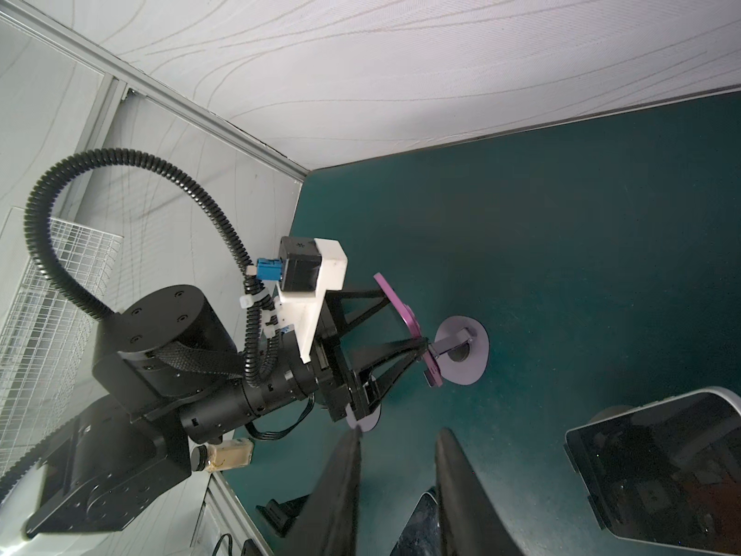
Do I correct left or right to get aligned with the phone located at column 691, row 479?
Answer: right
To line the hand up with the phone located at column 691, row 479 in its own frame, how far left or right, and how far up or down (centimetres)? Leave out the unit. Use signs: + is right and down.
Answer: 17.5, 9.7
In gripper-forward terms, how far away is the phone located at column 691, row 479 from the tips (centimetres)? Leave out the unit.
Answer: 5.1
